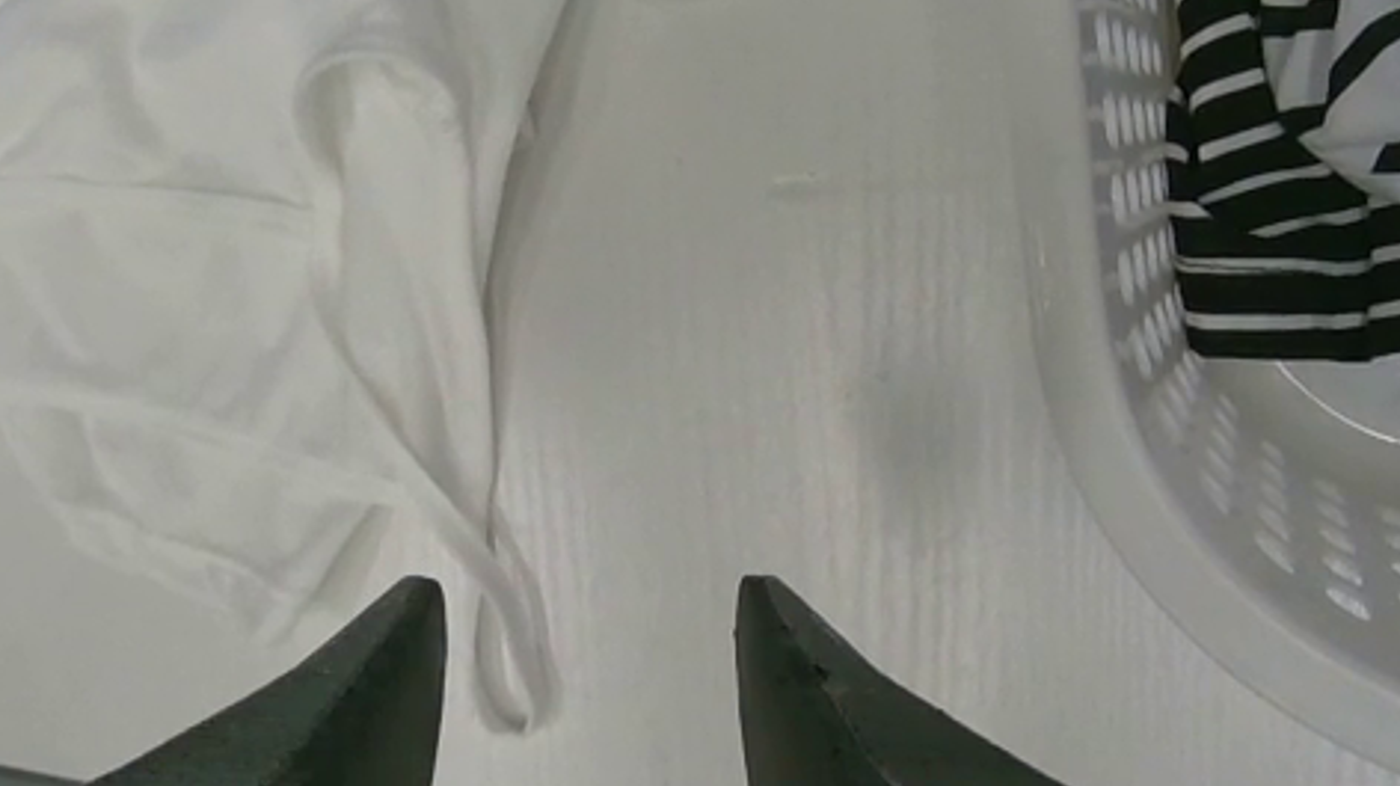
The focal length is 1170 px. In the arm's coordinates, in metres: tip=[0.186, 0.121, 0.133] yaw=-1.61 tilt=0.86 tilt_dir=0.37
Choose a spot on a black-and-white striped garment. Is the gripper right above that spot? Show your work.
Black-and-white striped garment: at (1300, 268)
Spot straight below the gripper: (824, 473)
Gap right in the image: about 0.088 m
Gap up in the image: about 0.043 m
Image right, in the arm's axes = (cos(yaw), sin(yaw)) = (cos(-1.61), sin(-1.61)) = (-0.039, -0.999)
Image up, in the arm's axes = (-sin(yaw), cos(yaw)) = (0.999, -0.039)
Move = gap right * image right + gap up * image up = 0.088 * (-0.039, -0.999) + 0.043 * (0.999, -0.039) = (0.040, -0.090) m
Target = tip + move = (0.186, 0.121) + (0.040, -0.090) = (0.226, 0.031) m
Distance to move = sqrt(0.040^2 + (-0.090)^2) = 0.098 m
Lined up (within 0.02 m)? 0.098 >= 0.02, so no
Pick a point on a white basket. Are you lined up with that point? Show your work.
White basket: at (1324, 520)
Spot straight below the gripper: (824, 473)
Gap right in the image: about 0.094 m
Gap up in the image: about 0.003 m
Image right, in the arm's axes = (cos(yaw), sin(yaw)) = (cos(-1.61), sin(-1.61)) = (-0.039, -0.999)
Image up, in the arm's axes = (-sin(yaw), cos(yaw)) = (0.999, -0.039)
Move = gap right * image right + gap up * image up = 0.094 * (-0.039, -0.999) + 0.003 * (0.999, -0.039) = (-0.001, -0.094) m
Target = tip + move = (0.186, 0.121) + (-0.001, -0.094) = (0.185, 0.027) m
Distance to move = sqrt((-0.001)^2 + (-0.094)^2) = 0.094 m
Lined up (within 0.02 m)? 0.094 >= 0.02, so no
